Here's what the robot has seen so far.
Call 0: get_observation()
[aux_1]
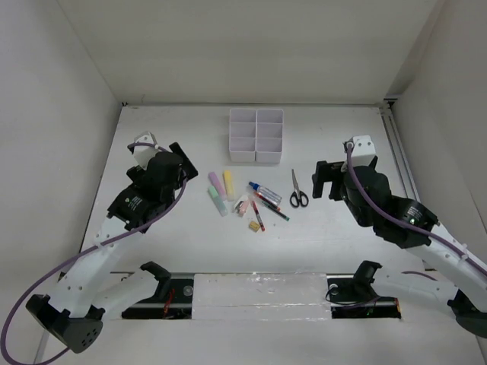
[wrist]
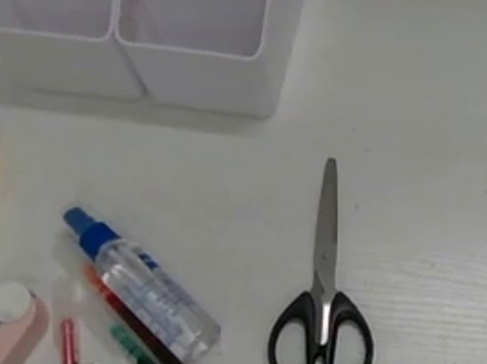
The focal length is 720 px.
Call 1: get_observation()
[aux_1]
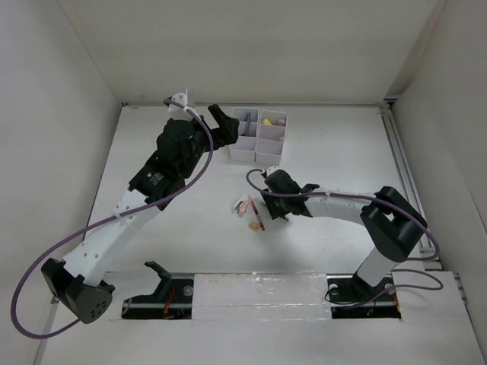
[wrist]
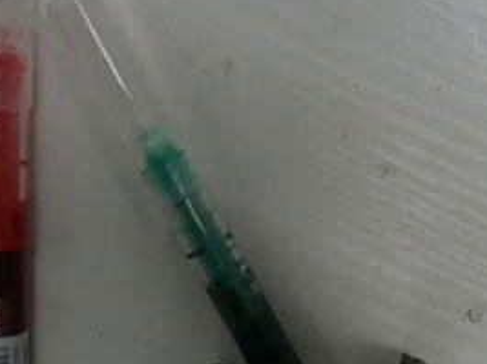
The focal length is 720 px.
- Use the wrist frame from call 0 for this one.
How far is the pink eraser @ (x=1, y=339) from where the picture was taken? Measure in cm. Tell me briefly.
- Looks like 44.8 cm.
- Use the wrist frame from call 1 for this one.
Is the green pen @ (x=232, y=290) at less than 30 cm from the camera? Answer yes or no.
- Yes
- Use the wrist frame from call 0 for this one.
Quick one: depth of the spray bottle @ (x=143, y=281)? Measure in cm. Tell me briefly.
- Somewhere near 44.9 cm.
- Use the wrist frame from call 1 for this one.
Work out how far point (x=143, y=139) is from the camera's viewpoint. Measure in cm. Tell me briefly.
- Its depth is about 14.1 cm.
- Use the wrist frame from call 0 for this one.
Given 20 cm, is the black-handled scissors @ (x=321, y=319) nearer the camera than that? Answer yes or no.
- No
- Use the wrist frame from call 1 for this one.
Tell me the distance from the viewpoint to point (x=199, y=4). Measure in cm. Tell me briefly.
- Somewhere near 13.8 cm.
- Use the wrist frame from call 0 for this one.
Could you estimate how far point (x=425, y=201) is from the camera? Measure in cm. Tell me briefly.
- I'd estimate 46.8 cm.
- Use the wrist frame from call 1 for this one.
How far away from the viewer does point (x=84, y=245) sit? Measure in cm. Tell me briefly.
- Depth: 14.9 cm.
